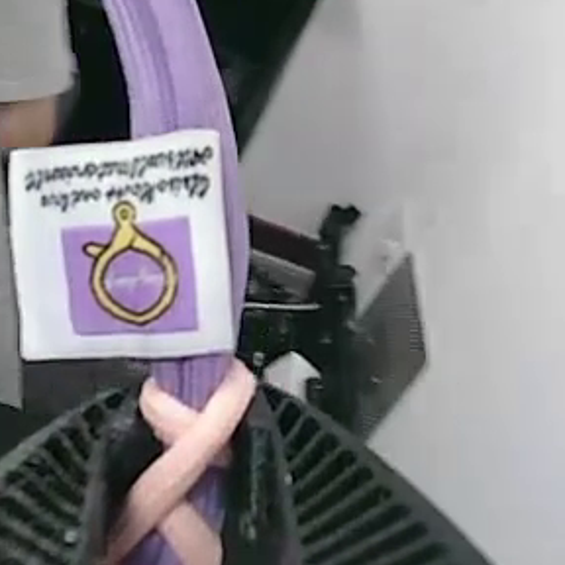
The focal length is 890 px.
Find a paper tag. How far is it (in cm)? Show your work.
Position in the image: (118, 222)
Endpoints: (14, 257), (227, 239)
Apparent size = √((227 - 14)² + (257 - 239)²) = 214 px
True size ≈ 3.1 cm
Distance from the camera = focal length · true size / apparent size = 890 · 3.1 / 214 = 12.9 cm
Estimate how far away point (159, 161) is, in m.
0.12
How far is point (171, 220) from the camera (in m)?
0.12
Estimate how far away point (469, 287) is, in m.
1.00
